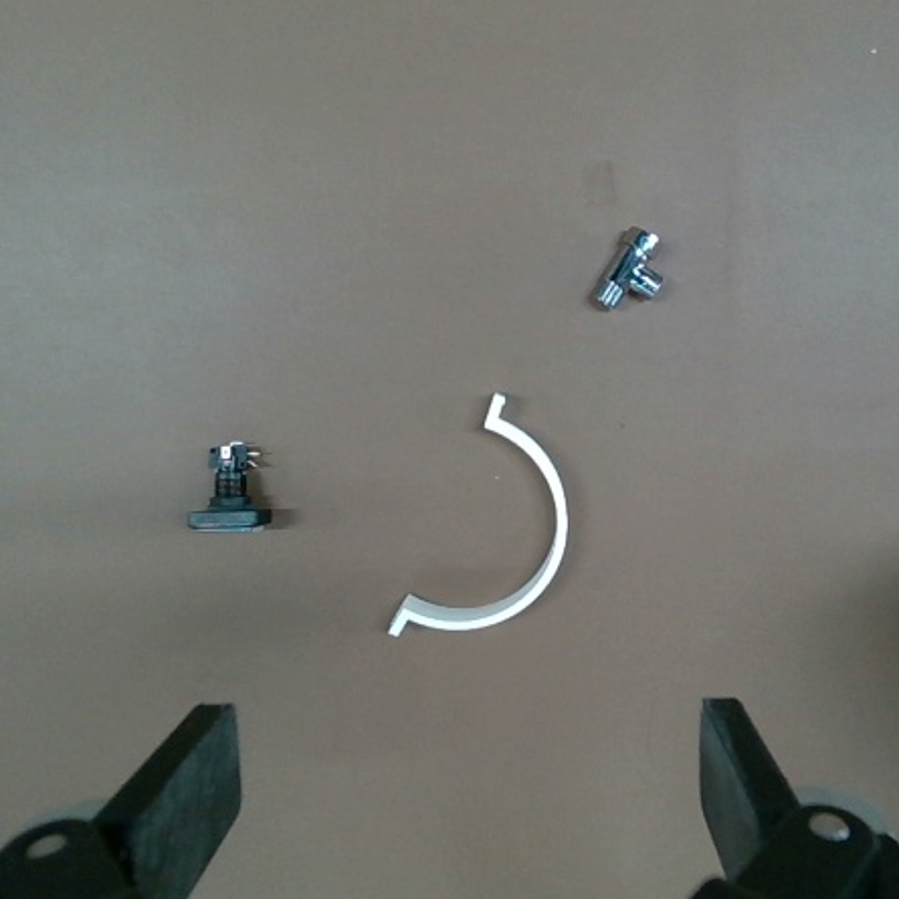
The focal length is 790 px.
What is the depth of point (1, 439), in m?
0.579
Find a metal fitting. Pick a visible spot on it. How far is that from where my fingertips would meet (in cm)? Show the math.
Where the fingertips would meet: at (474, 718), depth ≈ 16.4 cm
Metal fitting: at (631, 277), depth ≈ 55.4 cm
Ahead = object depth - fingertip depth = 55.4 - 16.4 = 39.0 cm
Right of the fingertips ≈ 8.6 cm
Down from the fingertips ≈ -16.5 cm
Total distance = sqrt(ahead^2 + right^2 + down^2) = sqrt(39.0^2 + 8.6^2 + (-16.5)^2) = 43.2 cm
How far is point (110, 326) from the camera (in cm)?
57.0
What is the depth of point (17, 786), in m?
0.608
